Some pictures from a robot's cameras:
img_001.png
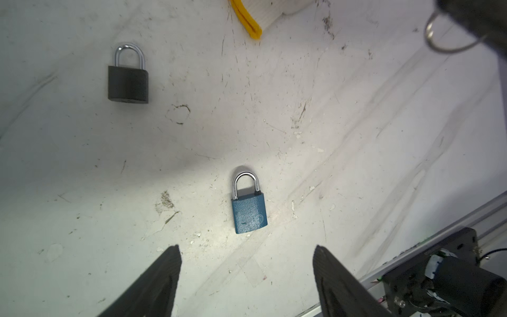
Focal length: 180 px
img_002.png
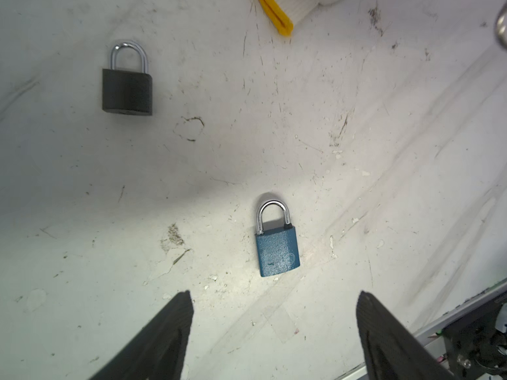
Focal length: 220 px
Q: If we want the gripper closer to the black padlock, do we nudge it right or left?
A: left
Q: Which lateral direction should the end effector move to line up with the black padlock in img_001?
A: left
